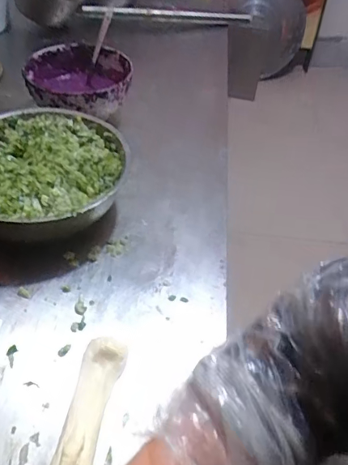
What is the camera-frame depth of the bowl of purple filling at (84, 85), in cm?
76.8
